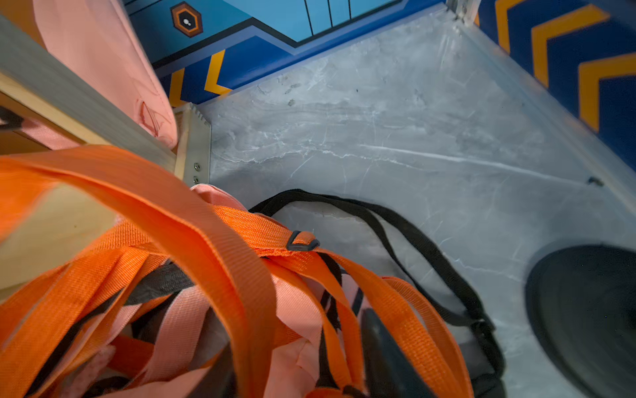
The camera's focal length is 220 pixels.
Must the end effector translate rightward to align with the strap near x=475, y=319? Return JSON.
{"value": true}
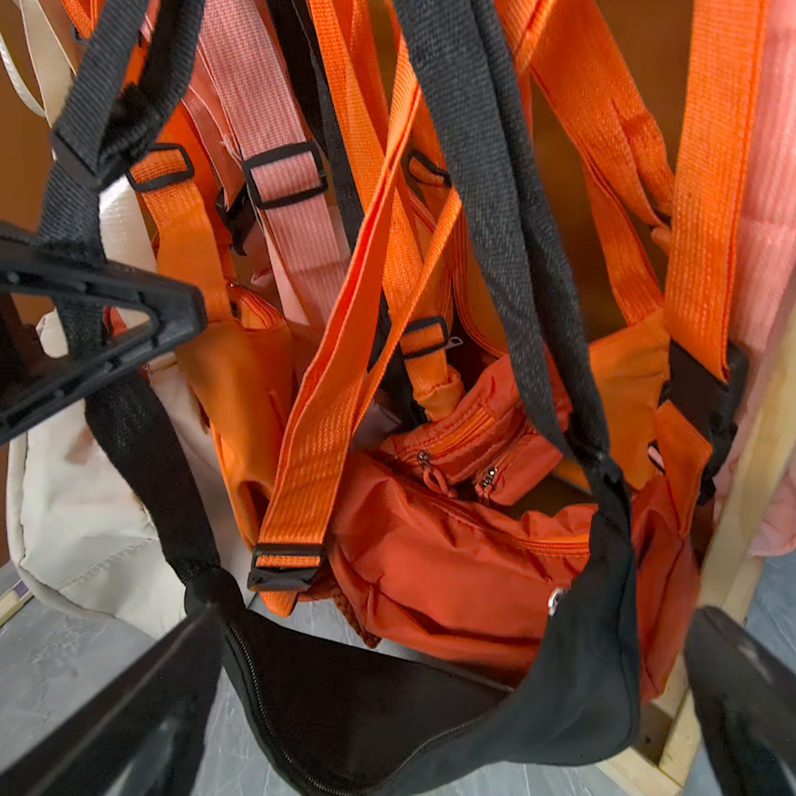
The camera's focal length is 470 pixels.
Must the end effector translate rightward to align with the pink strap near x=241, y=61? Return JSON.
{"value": false}
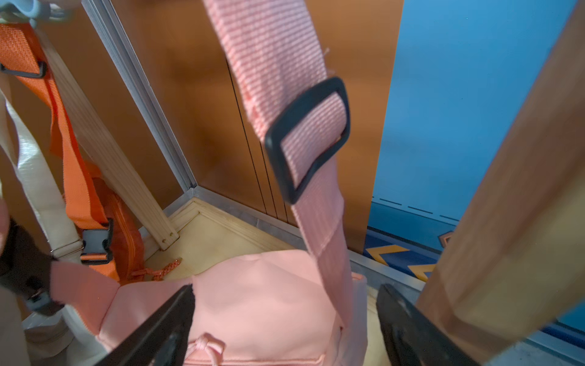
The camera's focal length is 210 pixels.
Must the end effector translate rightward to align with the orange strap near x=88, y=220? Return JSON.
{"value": false}
